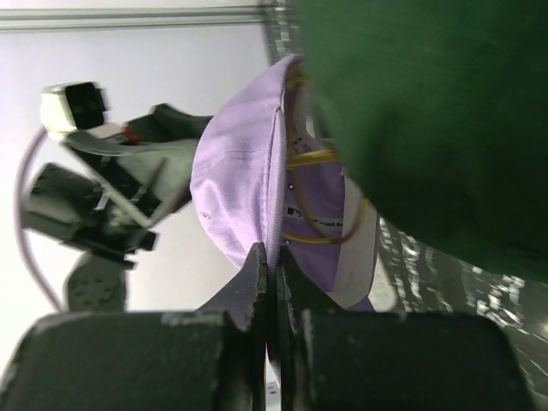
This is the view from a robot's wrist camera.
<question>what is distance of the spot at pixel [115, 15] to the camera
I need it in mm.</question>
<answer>706mm</answer>
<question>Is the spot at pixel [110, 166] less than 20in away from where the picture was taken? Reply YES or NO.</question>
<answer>YES</answer>
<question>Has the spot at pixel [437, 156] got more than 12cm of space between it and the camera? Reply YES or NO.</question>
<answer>NO</answer>
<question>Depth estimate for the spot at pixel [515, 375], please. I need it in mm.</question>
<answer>30mm</answer>
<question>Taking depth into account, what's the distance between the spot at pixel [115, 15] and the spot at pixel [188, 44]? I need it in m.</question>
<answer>0.158m</answer>
